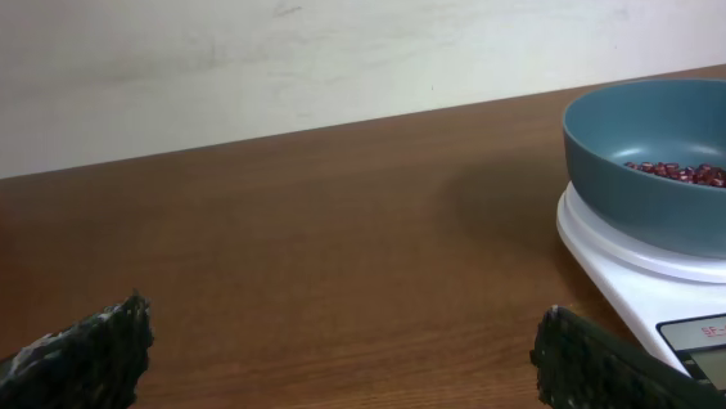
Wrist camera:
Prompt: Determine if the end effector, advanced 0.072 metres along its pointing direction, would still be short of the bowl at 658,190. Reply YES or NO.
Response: YES

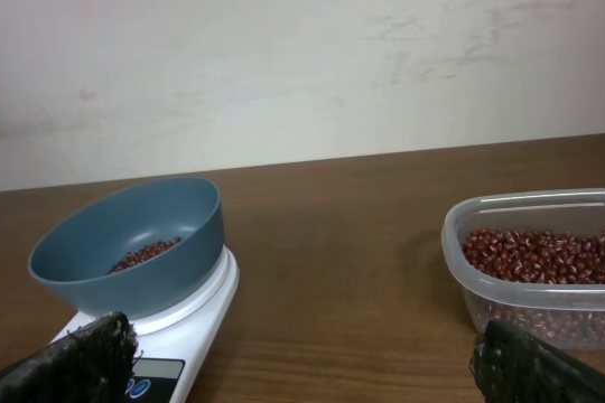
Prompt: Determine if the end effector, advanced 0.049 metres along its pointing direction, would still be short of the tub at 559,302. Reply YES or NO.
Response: YES

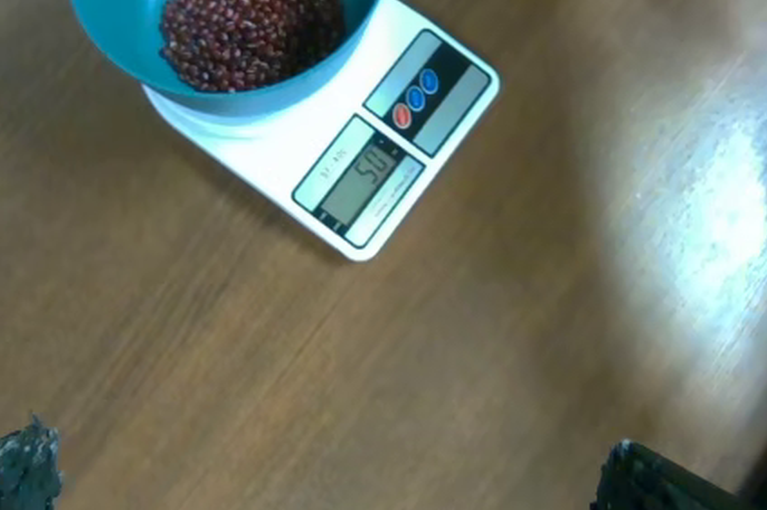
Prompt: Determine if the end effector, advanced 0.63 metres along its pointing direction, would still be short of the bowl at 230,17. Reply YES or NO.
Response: NO

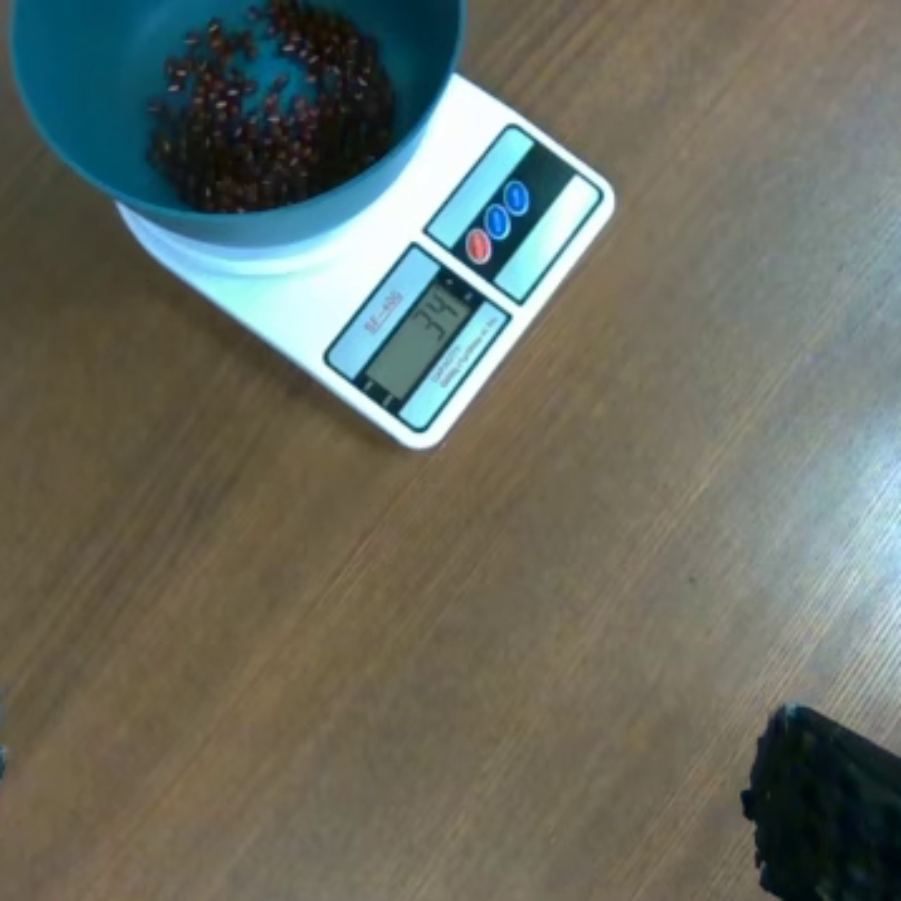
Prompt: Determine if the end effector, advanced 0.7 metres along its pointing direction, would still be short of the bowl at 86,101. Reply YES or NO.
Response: NO

